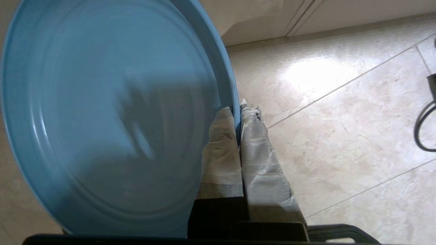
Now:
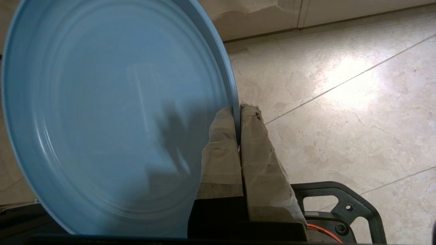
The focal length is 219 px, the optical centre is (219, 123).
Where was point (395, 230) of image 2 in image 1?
[377, 228]
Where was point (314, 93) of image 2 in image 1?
[302, 103]
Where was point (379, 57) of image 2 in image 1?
[364, 66]
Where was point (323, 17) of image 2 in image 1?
[314, 28]
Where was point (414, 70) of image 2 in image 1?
[396, 80]
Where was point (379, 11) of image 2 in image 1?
[368, 21]
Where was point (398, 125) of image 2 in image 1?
[381, 133]
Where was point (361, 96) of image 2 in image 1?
[347, 106]
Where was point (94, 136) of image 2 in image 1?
out of view
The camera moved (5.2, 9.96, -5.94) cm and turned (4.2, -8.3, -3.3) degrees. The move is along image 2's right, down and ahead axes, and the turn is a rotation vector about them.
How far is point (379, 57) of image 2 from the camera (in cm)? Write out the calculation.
Match in image 1: (364, 66)
Lens distortion: small
Without the rotation = (364, 66) rotated by (-4.2, 8.3, 3.3) degrees = (415, 87)
Shift in x = 415 - 379 = 36 px
Pixels from centre = 415 - 219 = 196 px
Depth = (focal length · move right - pixels from centre · move ahead) / shift = (219 · 5.2 - 196 · (-5.94)) / 36 = (1138.8 - (-1164.24)) / 36 = 2303.04 / 36 = 64.0 cm
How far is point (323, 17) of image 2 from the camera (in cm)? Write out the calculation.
Match in image 1: (314, 28)
Lens distortion: small
Without the rotation = (314, 28) rotated by (-4.2, 8.3, 3.3) degrees = (356, 47)
Shift in x = 356 - 323 = 33 px
Pixels from centre = 356 - 219 = 137 px
Depth = (focal length · move right - pixels from centre · move ahead) / shift = (219 · 5.2 - 137 · (-5.94)) / 33 = (1138.8 - (-813.78)) / 33 = 1952.58 / 33 = 59.2 cm
